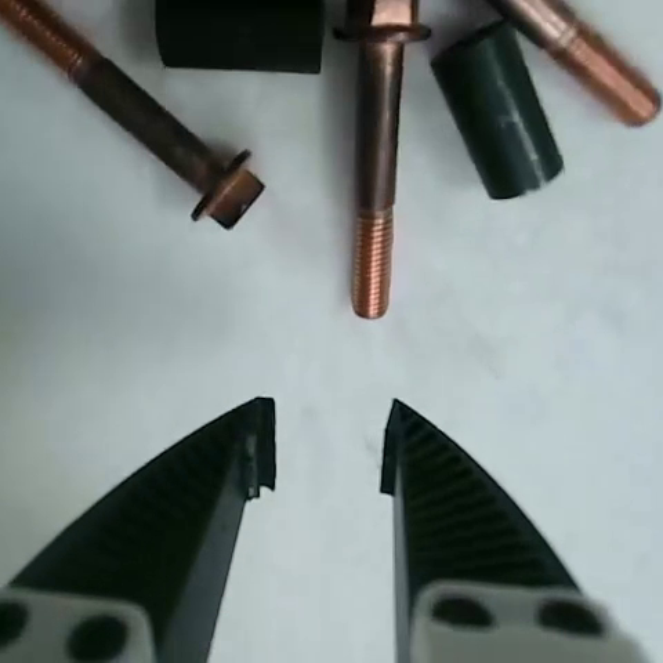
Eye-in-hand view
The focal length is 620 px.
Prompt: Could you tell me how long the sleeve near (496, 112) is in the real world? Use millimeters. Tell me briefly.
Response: My estimate is 36mm.

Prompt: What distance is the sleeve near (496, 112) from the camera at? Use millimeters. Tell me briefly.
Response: About 136mm.

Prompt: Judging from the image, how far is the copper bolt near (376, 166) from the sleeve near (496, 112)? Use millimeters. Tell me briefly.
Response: My estimate is 28mm.

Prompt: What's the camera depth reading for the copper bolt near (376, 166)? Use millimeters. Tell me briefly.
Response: About 142mm from the camera.

